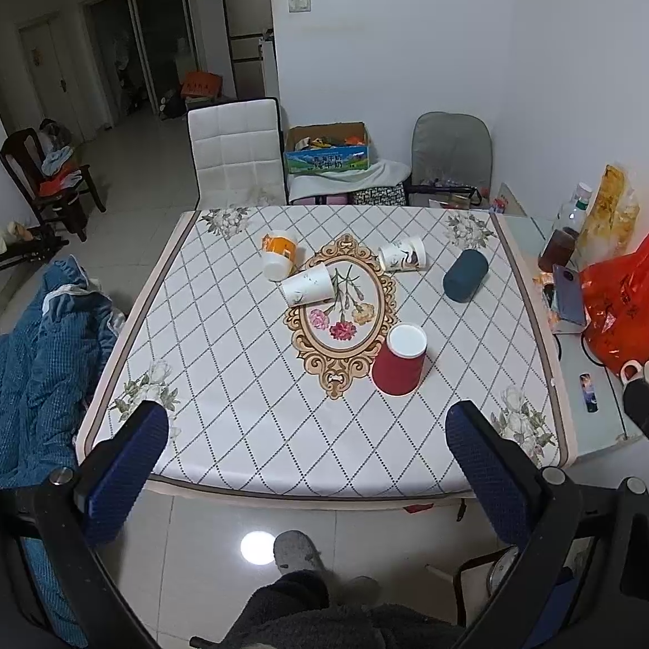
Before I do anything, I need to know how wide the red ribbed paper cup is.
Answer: 6.9 cm
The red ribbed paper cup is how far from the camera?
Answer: 46.4 cm
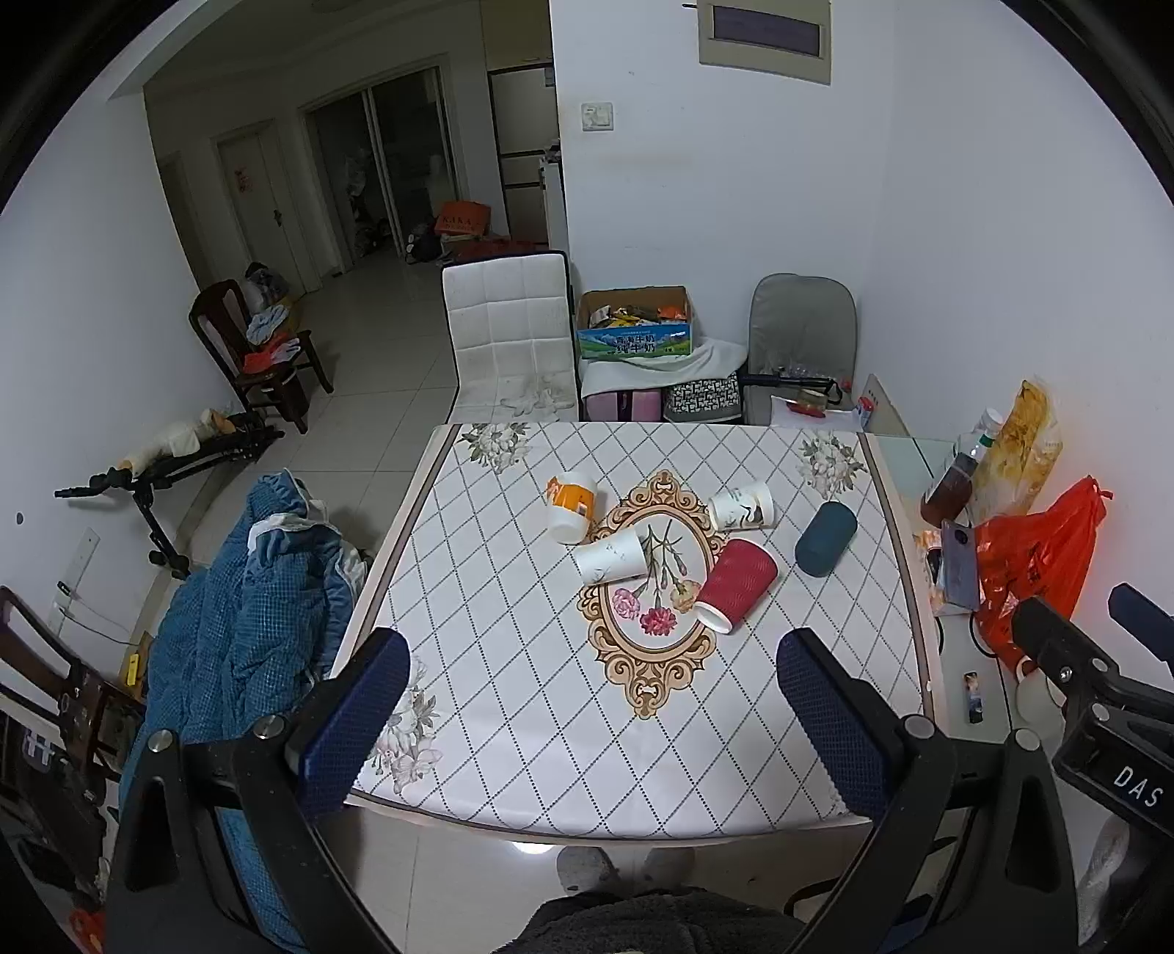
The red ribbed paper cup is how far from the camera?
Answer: 52.4 cm
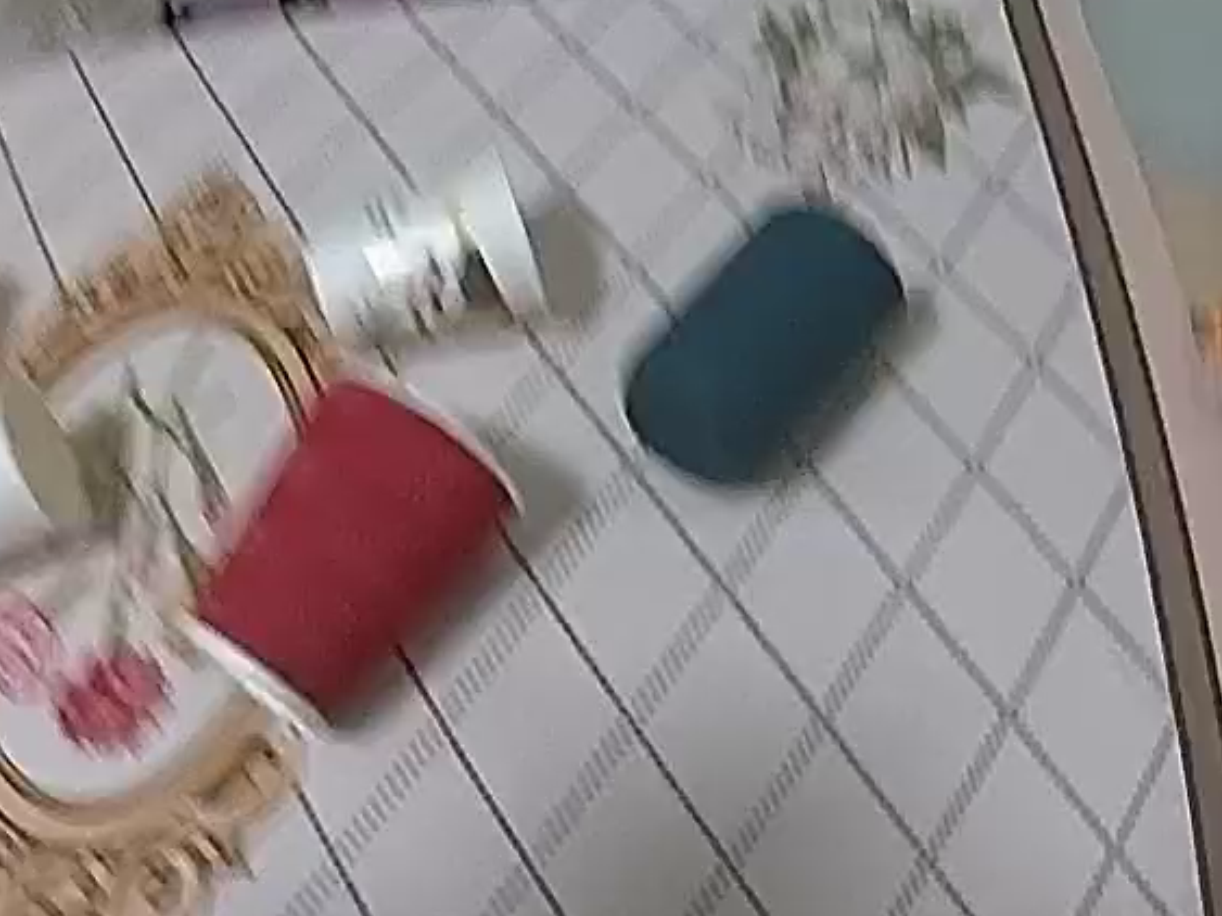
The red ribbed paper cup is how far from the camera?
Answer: 42.5 cm
